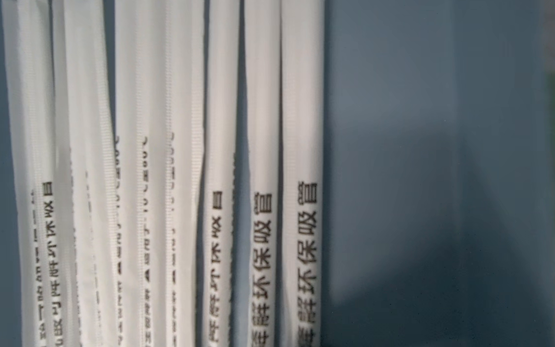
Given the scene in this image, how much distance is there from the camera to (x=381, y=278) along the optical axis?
88 millimetres

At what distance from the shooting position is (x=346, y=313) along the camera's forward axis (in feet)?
0.302

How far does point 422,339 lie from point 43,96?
15.9cm

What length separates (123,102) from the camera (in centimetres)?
11.9

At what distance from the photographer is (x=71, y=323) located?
137 mm

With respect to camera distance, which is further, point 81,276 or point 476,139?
point 81,276

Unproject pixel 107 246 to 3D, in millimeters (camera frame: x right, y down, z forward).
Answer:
(-62, 25, 126)

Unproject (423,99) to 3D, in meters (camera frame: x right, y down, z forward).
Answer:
(0.037, -0.017, 0.082)

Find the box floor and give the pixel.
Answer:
(395, 123)

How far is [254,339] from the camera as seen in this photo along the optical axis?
10.0 centimetres

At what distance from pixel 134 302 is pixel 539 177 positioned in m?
0.128

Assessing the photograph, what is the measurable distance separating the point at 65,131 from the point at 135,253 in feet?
0.184

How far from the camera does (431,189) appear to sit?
0.269ft

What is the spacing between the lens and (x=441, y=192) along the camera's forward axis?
81mm

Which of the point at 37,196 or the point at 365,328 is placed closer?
the point at 365,328

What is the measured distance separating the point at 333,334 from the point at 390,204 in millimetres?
39

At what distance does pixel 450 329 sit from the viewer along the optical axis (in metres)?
0.081
